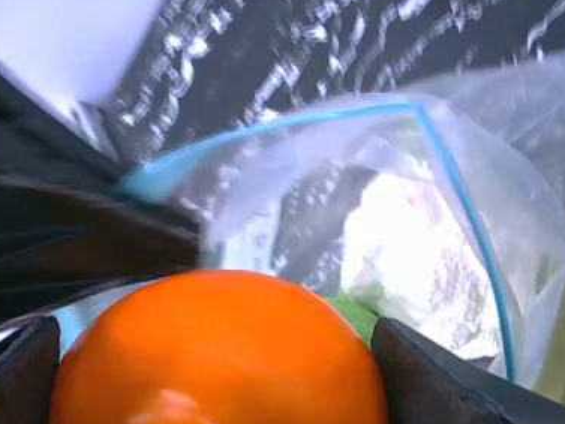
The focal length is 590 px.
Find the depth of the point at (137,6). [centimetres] 69.3
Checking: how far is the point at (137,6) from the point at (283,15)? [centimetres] 25.7
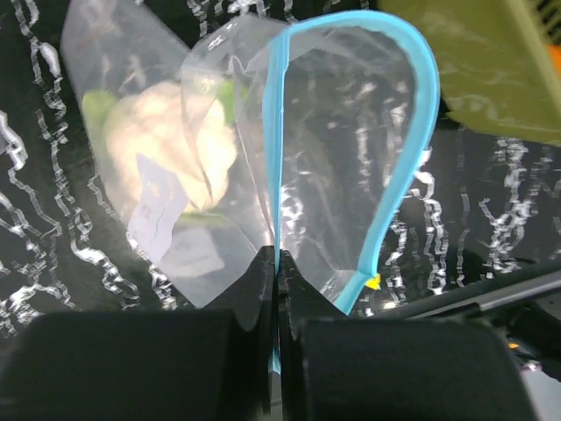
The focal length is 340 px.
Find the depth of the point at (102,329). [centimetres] 3.4
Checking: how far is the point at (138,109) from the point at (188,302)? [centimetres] 21.5
